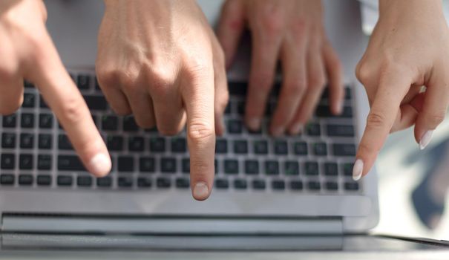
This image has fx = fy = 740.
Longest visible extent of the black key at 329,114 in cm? The length of the black key at 329,114 is about 3.3 cm.
